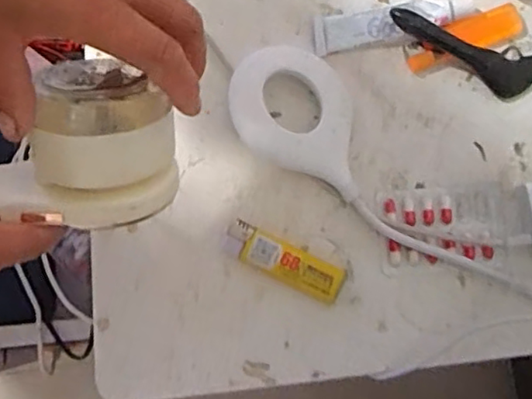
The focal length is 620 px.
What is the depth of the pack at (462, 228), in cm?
41.2
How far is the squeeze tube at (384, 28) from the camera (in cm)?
44.2
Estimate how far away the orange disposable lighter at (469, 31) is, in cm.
43.7
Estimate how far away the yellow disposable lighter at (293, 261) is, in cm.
40.5
